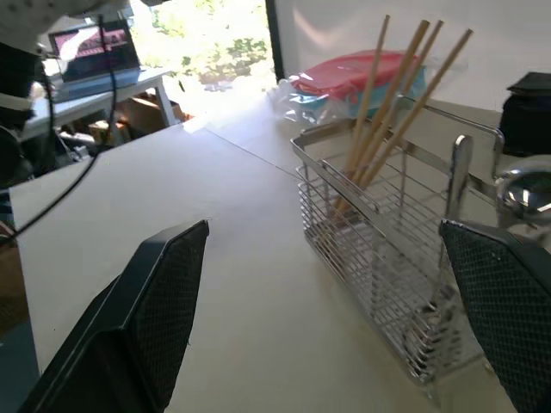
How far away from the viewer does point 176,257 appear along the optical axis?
0.076m

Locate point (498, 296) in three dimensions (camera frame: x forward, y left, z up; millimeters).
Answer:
(75, -49, -20)

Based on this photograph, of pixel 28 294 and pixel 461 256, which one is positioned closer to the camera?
pixel 461 256

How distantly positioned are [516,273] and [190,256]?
0.072 metres

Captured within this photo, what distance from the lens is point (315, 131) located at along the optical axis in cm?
33.2

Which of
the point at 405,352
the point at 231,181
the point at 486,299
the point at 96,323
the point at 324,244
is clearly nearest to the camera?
the point at 96,323

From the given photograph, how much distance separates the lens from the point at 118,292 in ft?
0.208

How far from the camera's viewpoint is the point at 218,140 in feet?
2.305

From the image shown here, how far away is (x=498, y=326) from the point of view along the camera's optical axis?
0.075 m

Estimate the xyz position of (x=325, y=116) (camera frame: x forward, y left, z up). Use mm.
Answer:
(602, -90, 157)

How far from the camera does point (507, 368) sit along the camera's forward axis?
7.2cm

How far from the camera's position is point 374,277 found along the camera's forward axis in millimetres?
267

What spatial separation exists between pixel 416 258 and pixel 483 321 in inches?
4.18

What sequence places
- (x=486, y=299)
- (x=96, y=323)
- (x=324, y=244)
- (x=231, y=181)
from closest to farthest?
1. (x=96, y=323)
2. (x=486, y=299)
3. (x=324, y=244)
4. (x=231, y=181)

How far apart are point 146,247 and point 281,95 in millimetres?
689

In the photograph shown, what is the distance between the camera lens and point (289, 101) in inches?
27.04

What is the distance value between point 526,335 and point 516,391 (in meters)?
0.013

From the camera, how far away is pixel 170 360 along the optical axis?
0.234 feet

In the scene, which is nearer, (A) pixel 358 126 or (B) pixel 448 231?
(B) pixel 448 231

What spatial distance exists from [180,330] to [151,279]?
1.8 cm

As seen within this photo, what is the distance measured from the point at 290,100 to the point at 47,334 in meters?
0.544

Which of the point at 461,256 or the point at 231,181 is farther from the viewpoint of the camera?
the point at 231,181

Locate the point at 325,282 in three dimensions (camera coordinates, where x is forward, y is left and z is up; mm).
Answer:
(351, -52, -79)
